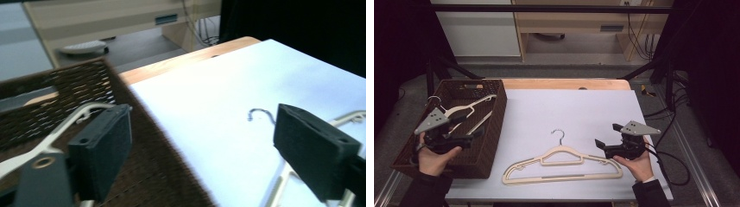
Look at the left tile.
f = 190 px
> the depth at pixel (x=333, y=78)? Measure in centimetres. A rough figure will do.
approximately 52 centimeters
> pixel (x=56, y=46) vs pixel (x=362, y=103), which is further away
pixel (x=56, y=46)
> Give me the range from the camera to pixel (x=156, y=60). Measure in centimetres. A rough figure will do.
approximately 176 centimeters
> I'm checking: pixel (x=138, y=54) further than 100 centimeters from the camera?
yes
